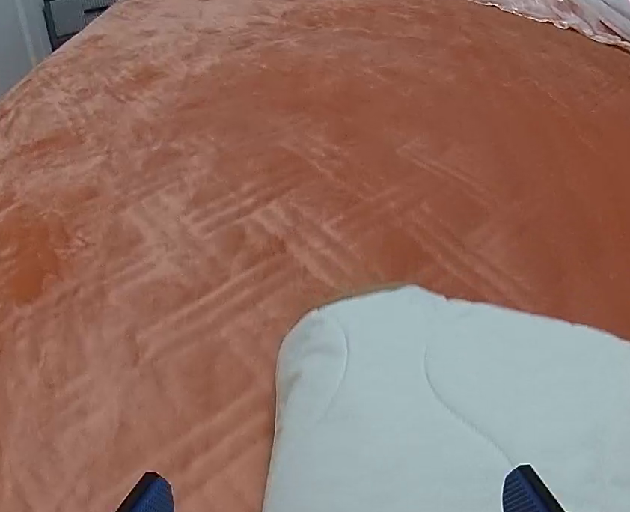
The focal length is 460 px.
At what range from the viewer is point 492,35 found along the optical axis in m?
0.84

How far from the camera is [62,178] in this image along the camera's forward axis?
17.41 inches

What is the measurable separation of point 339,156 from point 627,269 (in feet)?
1.03

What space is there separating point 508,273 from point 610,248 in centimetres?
14.2

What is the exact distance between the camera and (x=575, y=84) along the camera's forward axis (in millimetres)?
708

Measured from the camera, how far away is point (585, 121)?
1.961 feet

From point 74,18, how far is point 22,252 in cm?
150.1

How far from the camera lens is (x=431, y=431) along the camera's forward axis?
0.577ft

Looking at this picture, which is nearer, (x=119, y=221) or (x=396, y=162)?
(x=119, y=221)

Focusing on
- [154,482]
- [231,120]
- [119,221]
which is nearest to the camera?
[154,482]

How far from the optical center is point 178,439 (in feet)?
0.85

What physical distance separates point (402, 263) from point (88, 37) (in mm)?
819

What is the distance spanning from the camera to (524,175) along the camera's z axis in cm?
46.9

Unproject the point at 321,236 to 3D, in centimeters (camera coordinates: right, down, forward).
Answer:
(0.5, -1.7, 38.7)

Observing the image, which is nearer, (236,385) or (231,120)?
(236,385)

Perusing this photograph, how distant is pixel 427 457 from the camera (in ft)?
0.55

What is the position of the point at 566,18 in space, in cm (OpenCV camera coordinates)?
(68.4, -71.6, 104.3)
